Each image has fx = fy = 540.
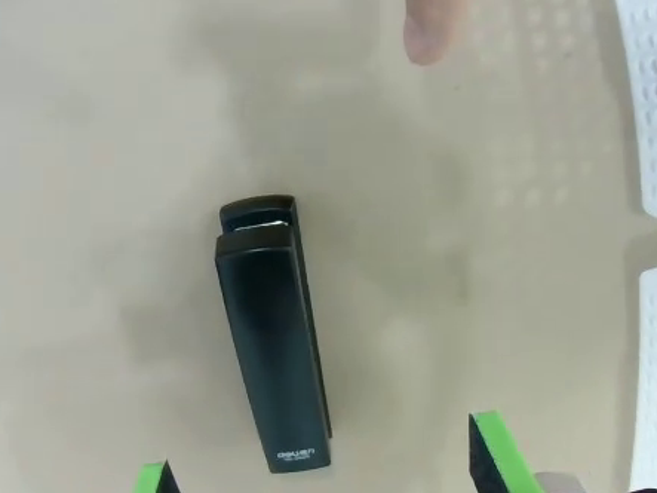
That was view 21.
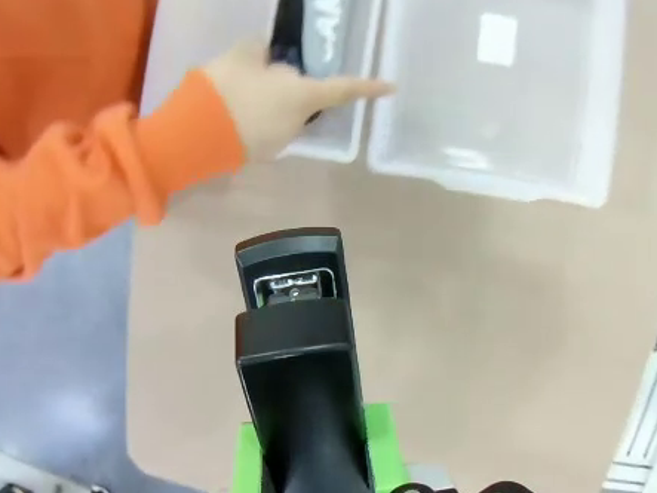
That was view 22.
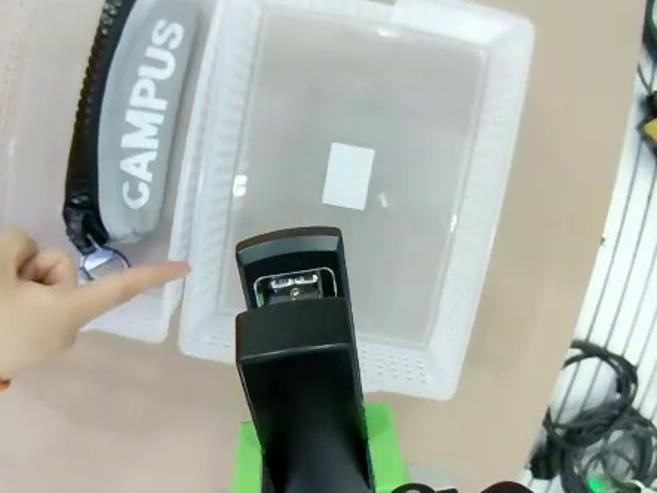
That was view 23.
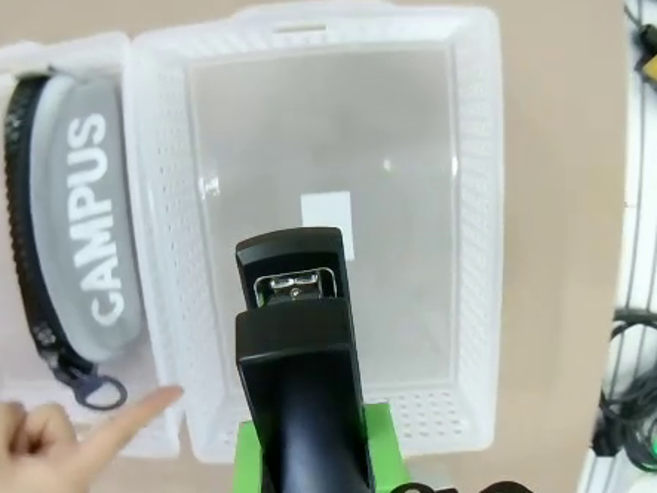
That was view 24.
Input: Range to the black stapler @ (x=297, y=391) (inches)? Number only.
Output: 4.5
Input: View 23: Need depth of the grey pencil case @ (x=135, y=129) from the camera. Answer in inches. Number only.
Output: 15.3
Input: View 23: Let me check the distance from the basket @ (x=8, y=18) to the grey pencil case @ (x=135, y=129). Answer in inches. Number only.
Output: 6.6
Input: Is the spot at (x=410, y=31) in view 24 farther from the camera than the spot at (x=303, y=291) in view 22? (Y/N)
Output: Y
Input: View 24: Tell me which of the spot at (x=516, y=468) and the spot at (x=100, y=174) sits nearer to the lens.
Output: spot at (x=100, y=174)
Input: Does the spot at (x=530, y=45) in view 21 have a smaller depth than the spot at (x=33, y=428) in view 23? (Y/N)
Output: Y
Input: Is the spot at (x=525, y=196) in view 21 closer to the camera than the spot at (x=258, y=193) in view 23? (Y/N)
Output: Y
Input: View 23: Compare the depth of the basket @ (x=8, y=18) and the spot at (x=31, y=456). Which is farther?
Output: spot at (x=31, y=456)
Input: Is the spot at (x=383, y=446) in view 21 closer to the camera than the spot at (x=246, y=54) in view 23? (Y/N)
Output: Y
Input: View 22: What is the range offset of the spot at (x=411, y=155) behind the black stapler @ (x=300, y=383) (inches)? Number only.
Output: 16.0
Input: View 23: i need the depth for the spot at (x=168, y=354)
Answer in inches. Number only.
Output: 18.5
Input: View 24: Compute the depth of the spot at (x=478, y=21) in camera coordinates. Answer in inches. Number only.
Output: 11.3
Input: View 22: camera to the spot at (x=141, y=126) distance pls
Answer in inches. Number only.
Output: 13.2
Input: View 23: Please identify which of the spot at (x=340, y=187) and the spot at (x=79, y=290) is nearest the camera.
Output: spot at (x=79, y=290)
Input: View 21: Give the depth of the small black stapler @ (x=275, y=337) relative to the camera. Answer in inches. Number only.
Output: 7.5
